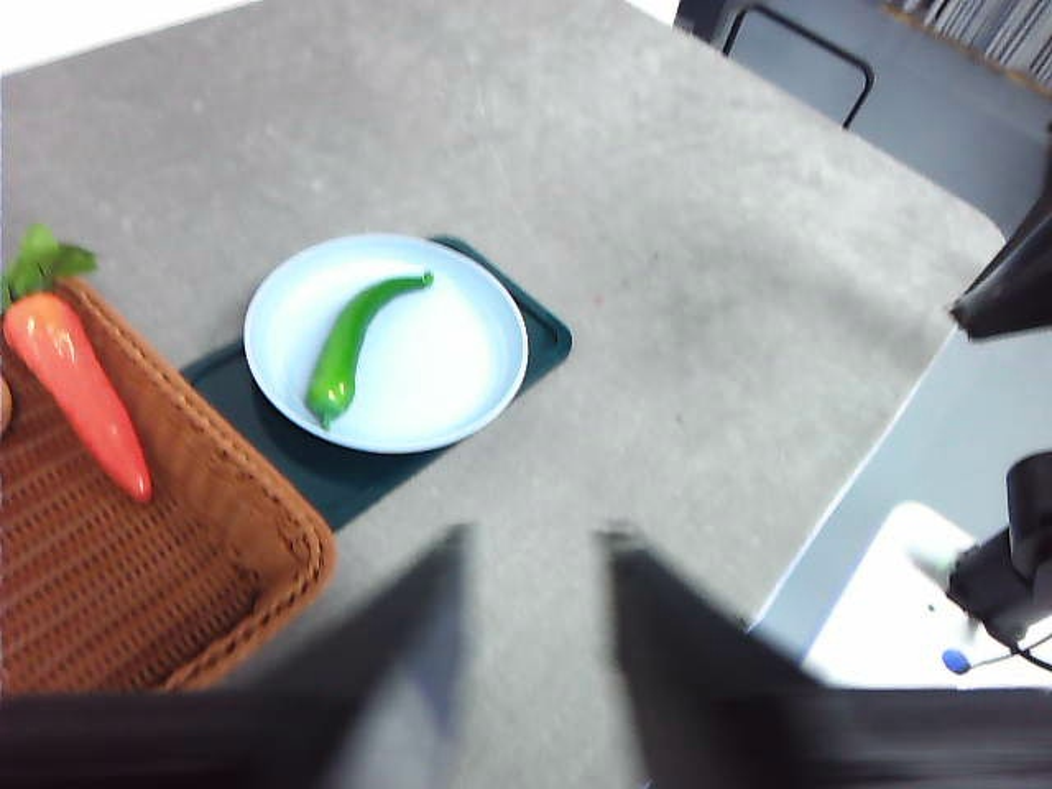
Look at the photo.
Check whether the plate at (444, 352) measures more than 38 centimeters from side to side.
Nope
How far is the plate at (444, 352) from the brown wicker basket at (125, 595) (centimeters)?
Somewhere around 27 centimeters.
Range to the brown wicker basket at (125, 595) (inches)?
Its depth is about 17 inches.
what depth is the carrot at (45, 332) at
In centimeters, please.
It's about 45 centimeters away.
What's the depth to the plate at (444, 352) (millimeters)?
Somewhere near 579 millimeters.
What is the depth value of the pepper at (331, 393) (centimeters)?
It's 51 centimeters away.
